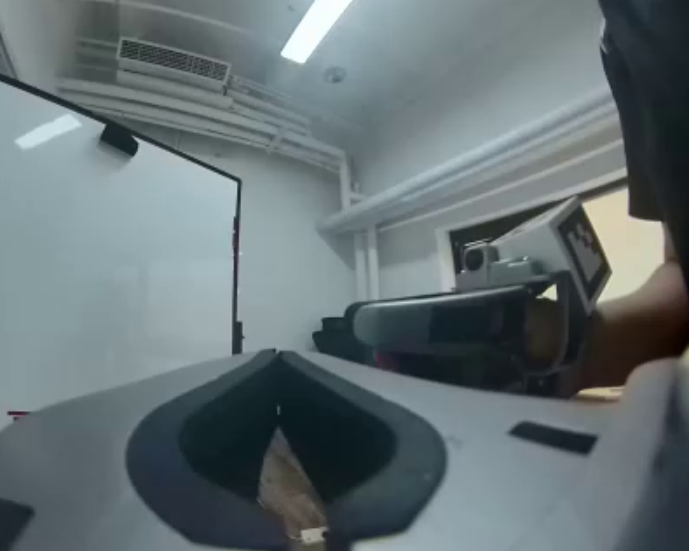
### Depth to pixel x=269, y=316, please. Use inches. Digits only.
93.0

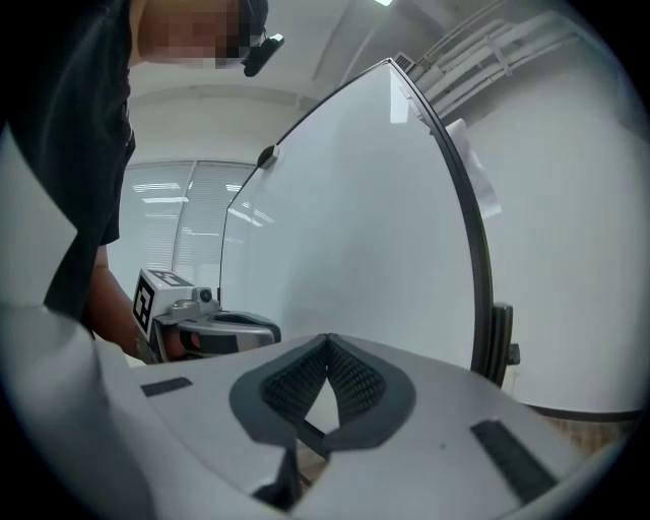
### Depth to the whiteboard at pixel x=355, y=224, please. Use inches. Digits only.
9.9

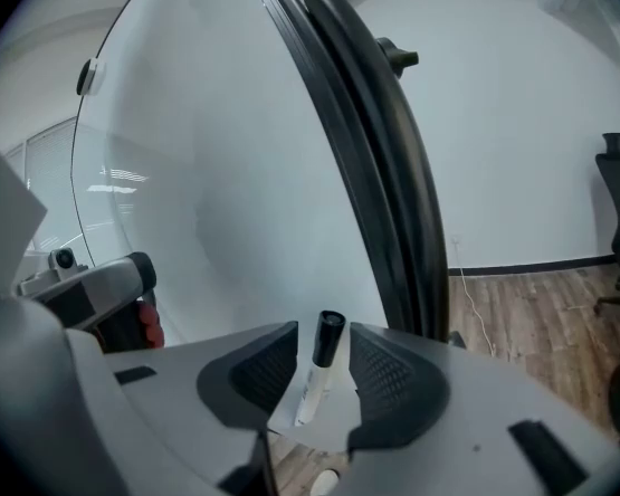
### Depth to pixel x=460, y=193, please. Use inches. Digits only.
38.2

